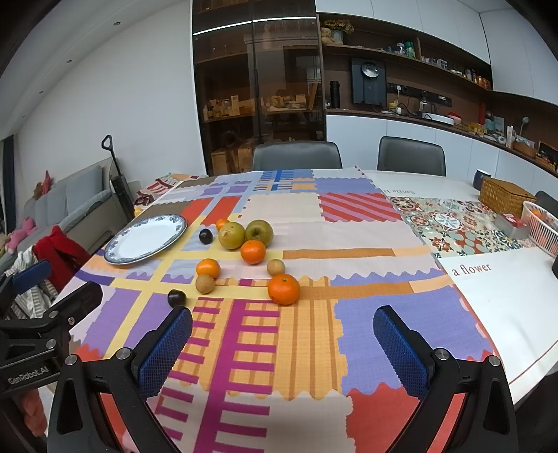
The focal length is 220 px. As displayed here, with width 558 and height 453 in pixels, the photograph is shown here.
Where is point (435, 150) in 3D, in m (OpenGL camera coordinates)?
(0.780, 0.402, -0.855)

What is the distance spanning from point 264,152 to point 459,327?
882 mm

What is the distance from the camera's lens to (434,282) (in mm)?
268

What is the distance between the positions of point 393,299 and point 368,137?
4.028 ft

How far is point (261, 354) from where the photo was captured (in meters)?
0.208

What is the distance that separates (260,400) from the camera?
0.527ft

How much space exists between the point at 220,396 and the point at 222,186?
65.4 cm

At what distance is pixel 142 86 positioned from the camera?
4.654ft

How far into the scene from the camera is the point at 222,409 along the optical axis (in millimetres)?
150

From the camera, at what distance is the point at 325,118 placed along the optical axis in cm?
120.1

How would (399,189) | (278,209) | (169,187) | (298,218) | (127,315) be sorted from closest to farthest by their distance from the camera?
1. (127,315)
2. (298,218)
3. (278,209)
4. (399,189)
5. (169,187)

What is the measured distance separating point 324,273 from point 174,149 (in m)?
1.892

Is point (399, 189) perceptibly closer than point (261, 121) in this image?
Yes

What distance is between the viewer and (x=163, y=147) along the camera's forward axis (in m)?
1.714

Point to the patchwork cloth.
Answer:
(369,317)

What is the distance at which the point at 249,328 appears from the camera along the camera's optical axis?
9.50 inches

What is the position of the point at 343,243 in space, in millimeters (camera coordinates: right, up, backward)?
(116, -29, -384)

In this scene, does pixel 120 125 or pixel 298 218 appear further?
pixel 120 125
